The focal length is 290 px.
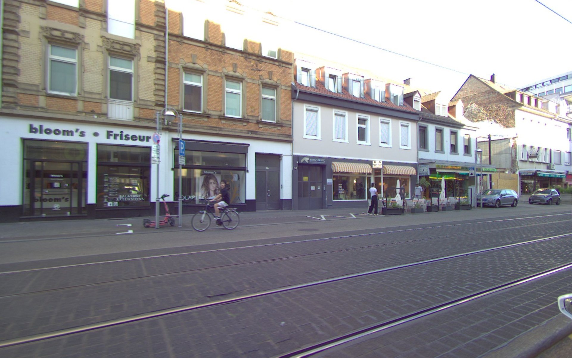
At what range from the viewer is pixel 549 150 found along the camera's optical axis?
127 ft

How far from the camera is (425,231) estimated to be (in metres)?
8.99

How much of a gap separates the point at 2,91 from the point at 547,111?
168 ft

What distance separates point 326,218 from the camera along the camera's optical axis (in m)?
13.9

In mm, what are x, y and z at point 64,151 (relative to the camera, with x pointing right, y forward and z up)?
(-12023, 15737, 1534)

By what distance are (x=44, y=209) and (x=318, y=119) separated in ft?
53.0

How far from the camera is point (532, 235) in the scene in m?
8.31

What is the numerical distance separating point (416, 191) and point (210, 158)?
1452 cm

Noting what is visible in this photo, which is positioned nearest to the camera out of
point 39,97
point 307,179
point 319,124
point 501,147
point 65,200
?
point 39,97

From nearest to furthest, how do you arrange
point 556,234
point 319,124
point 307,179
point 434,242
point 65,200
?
point 434,242 → point 556,234 → point 65,200 → point 319,124 → point 307,179

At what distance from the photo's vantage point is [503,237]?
7.87 m

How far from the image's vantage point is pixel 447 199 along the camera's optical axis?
22.2 meters

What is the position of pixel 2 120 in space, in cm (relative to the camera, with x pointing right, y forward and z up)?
(-1141, 1171, 232)

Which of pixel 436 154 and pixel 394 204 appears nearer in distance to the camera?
pixel 394 204

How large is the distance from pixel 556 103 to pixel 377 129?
36.8 meters

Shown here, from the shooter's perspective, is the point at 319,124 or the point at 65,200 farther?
the point at 319,124

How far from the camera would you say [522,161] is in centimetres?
3501

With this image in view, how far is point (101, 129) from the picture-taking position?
527 inches

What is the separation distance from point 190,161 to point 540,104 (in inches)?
1842

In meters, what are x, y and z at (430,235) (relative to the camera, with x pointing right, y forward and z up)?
(3.93, 8.13, -1.46)

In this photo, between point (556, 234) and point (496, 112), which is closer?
point (556, 234)

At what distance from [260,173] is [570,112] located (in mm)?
50658

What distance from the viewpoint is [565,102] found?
45989 mm
